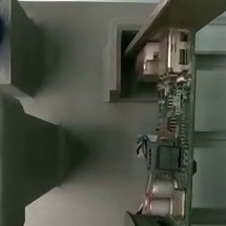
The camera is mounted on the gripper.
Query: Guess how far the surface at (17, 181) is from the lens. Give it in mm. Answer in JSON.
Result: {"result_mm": 76}
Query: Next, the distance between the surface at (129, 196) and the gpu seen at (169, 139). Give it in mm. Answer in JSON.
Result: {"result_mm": 65}
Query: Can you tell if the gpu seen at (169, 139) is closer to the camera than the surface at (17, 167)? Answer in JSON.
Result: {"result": false}
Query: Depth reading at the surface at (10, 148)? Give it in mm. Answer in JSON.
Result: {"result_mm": 73}
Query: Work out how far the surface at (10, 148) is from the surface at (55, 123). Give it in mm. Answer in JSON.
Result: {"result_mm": 135}
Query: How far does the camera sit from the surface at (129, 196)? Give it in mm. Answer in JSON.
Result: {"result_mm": 205}
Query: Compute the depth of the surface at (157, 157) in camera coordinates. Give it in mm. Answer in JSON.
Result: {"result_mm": 140}
